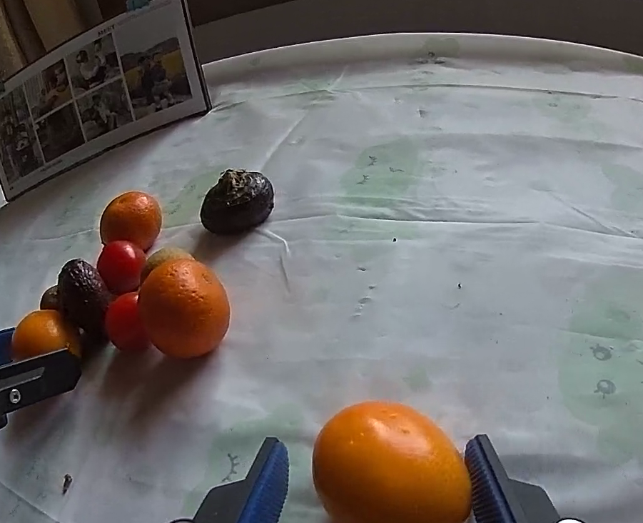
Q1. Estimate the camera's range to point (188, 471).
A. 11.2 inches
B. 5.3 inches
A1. B

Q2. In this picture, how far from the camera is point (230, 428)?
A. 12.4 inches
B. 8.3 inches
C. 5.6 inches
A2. C

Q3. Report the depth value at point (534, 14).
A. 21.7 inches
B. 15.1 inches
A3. A

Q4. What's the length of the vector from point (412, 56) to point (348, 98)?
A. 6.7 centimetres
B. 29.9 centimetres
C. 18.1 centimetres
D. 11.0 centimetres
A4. D

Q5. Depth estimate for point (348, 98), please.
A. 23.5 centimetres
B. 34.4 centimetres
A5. B

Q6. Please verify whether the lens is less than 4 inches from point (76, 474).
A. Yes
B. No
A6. B

